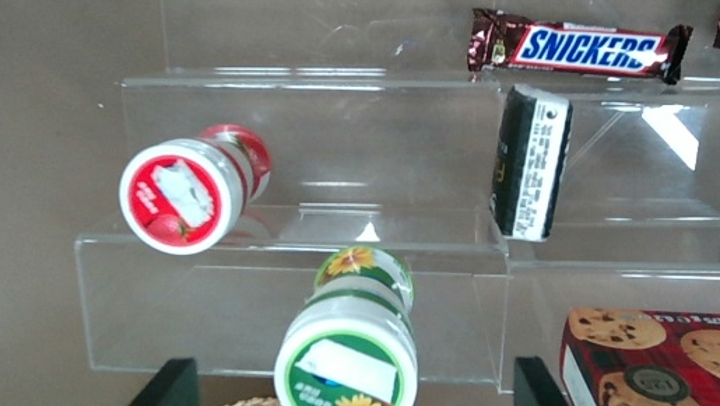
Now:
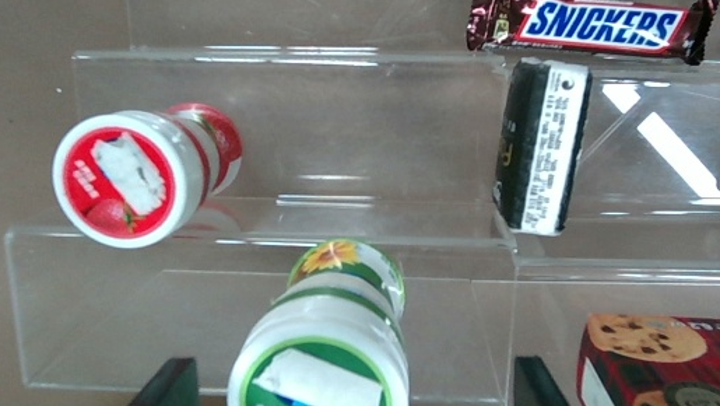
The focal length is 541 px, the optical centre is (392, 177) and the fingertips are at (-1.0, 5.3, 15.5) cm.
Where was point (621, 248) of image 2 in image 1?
[601, 251]
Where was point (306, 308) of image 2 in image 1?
[334, 307]
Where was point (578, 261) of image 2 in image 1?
[561, 263]
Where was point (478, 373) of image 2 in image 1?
[476, 357]
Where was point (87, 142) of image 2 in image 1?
[148, 167]
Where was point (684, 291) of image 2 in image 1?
[655, 288]
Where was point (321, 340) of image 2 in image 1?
[348, 333]
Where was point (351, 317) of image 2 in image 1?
[370, 313]
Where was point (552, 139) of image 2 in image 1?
[539, 160]
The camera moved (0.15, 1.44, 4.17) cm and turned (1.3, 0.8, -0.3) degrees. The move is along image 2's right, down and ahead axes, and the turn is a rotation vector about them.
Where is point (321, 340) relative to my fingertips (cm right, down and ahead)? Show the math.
In image 1: (348, 333)
Lens distortion: small, but there's too little parallax to triangulate reliably
Estimated depth ≈ 15.5 cm
Right of the camera = (x − centre x) × depth ÷ focal length = (321 − 392) × 15.5 ÷ 541 = -2.0 cm
Down from the camera = (y − centre y) × depth ÷ focal length = (340 − 177) × 15.5 ÷ 541 = 4.7 cm
Offset = (right, down, depth) − fingertips = (-2.0, 4.7, 15.5) − (-1.0, 5.3, 15.5) = (-1.0, -0.6, 0.0) cm
Between the fingers? yes
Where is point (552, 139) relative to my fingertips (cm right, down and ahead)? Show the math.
In image 1: (539, 160)
Lens distortion: small
Corrected for the turn = (539, 160) rotated by (-1.3, -0.8, 0.3) degrees = (531, 173)
Disparity in y = 173 − 139 = 34 px
Pixels from centre = 173 − 177 = -4 px
Depth = (focal length × move down − pixels from centre × move ahead) ÷ disparity = (541 × 1.44 − (-4) × 4.17) ÷ 34 = (779.04 − (-16.68)) ÷ 34 = 795.72 ÷ 34 = 23.4 cm
Right of the camera = (x − centre x) × depth ÷ focal length = (552 − 392) × 23.4 ÷ 541 = 6.9 cm
Down from the camera = (y − centre y) × depth ÷ focal length = (139 − 177) × 23.4 ÷ 541 = -1.6 cm
Offset = (right, down, depth) − fingertips = (6.9, -1.6, 23.4) − (-1.0, 5.3, 15.5) = (7.9, -6.9, 7.9) cm
Between the fingers? no
